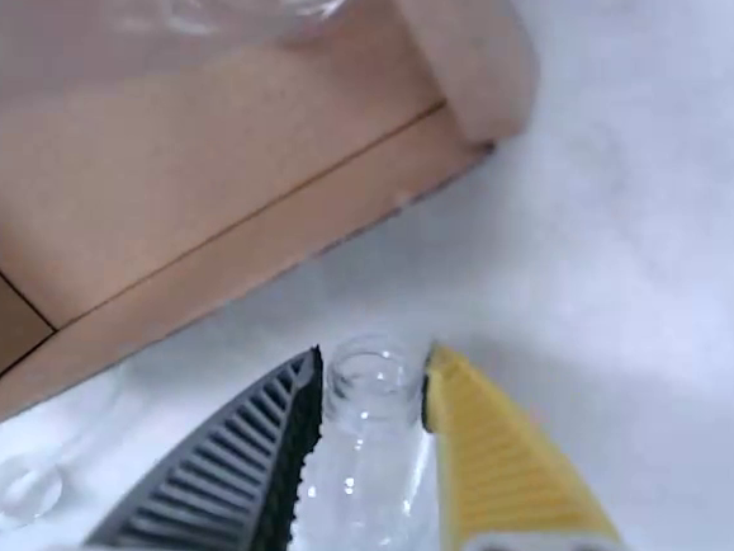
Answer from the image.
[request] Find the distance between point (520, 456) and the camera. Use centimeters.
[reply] about 9.7 cm
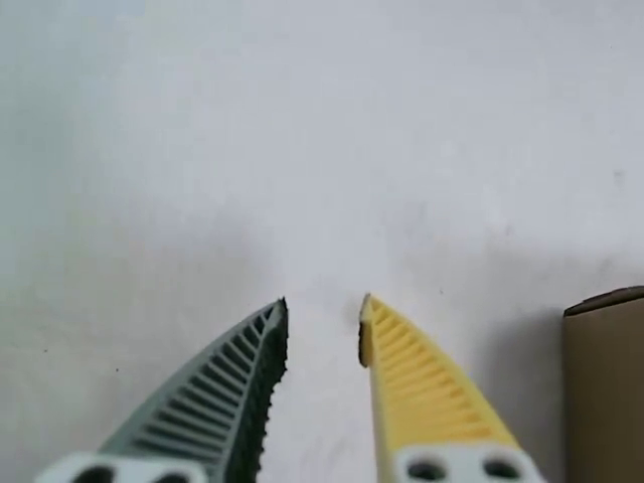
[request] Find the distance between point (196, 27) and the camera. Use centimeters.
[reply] about 22.5 cm
